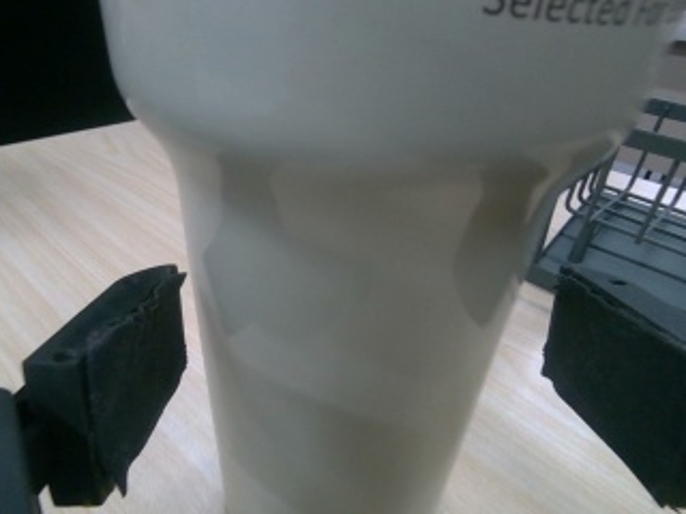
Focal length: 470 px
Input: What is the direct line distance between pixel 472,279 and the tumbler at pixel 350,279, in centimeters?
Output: 2.2 centimeters
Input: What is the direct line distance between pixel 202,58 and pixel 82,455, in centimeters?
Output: 5.7 centimeters
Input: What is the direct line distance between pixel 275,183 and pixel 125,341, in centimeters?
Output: 3.5 centimeters
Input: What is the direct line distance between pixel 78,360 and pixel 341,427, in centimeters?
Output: 5.6 centimeters
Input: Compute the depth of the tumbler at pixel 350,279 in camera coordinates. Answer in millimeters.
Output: 77 millimeters
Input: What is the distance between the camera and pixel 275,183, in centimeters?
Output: 6.7 centimeters
